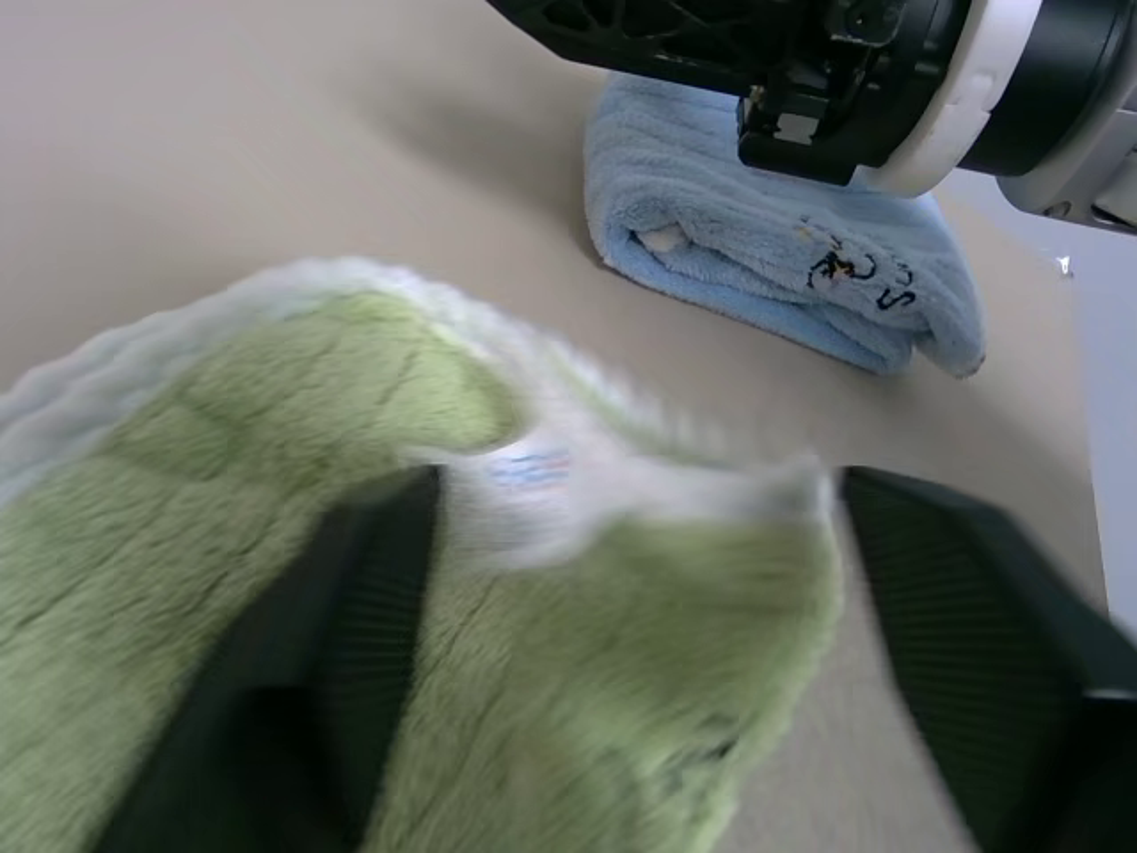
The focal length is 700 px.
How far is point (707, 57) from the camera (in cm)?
15.0
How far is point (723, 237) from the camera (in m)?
0.24
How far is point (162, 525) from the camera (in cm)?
9.1
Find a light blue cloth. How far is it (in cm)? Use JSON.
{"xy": [855, 274], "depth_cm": 25.2}
